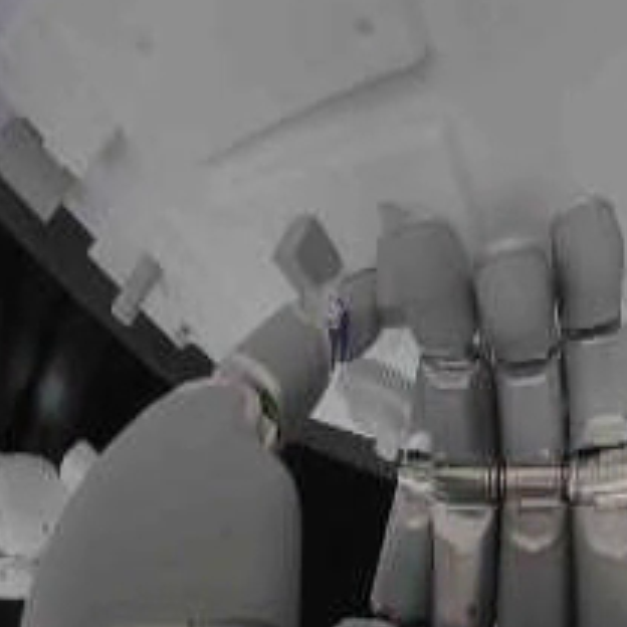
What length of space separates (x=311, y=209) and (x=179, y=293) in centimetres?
15.6

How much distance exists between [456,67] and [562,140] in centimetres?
2.9

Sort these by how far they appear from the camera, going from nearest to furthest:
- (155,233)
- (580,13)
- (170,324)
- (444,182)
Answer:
1. (580,13)
2. (444,182)
3. (155,233)
4. (170,324)

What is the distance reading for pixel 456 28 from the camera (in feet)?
0.271

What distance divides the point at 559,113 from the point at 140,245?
23.2 centimetres

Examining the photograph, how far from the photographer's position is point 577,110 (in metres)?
0.078

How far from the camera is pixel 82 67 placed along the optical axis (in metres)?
0.161

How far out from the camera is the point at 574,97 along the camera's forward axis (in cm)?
7.7

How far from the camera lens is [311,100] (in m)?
0.111

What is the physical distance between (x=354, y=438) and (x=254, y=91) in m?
0.297

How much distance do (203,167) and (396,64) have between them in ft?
0.350

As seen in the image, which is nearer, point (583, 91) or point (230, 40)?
point (583, 91)

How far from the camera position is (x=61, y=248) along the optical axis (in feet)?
1.439

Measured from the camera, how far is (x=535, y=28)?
7.2 cm

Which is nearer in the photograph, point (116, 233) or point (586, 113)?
point (586, 113)

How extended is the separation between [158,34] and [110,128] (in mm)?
71

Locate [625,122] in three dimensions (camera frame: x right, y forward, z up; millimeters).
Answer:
(67, 72, 37)

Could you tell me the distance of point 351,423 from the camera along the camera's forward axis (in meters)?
0.332

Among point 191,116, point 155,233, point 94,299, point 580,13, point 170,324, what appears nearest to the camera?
point 580,13

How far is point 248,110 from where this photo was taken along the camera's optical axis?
5.02 inches

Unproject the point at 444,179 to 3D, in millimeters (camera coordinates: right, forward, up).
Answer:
(35, 106, 30)

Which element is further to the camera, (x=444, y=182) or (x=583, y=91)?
(x=444, y=182)

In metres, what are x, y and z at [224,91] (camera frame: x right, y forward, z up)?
(-0.029, 0.127, 0.058)
